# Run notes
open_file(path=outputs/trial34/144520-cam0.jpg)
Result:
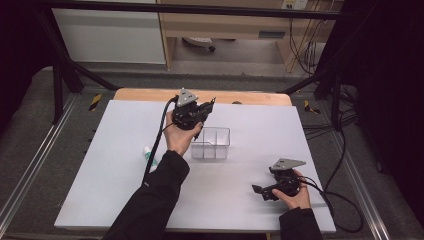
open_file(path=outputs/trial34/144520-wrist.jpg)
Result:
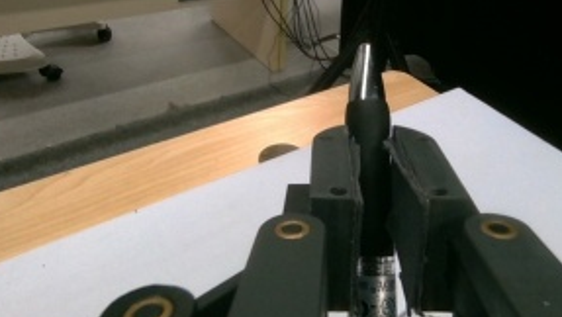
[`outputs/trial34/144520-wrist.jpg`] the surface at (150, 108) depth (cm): 147.9
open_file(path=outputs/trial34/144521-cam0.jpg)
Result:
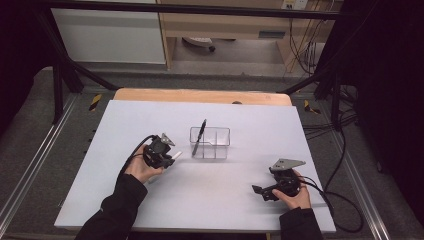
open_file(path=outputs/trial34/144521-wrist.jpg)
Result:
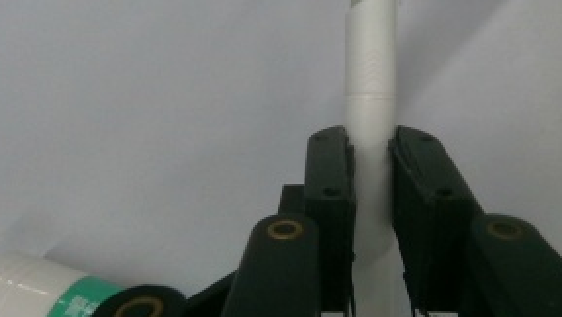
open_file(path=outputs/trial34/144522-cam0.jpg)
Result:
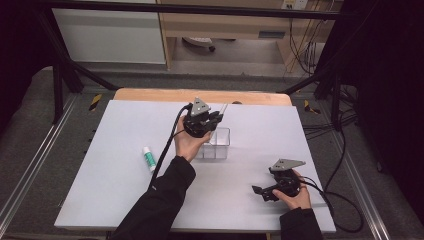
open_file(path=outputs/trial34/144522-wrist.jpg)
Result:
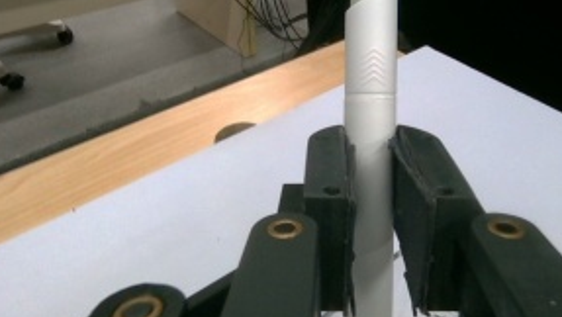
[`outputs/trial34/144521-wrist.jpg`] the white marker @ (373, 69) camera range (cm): 9.5
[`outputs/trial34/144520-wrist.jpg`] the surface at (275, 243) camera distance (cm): 6.7
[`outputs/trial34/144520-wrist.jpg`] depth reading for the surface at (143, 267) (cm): 30.9
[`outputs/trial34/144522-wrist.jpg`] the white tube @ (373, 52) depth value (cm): 9.3
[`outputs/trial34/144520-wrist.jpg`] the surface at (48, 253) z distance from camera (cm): 31.5
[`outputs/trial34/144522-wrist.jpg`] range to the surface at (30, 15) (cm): 118.6
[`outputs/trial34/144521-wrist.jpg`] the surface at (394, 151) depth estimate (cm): 9.1
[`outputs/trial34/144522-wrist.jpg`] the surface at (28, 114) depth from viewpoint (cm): 141.2
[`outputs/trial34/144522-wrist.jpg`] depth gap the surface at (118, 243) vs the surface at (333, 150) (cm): 20.1
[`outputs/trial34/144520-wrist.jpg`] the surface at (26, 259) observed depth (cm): 31.0
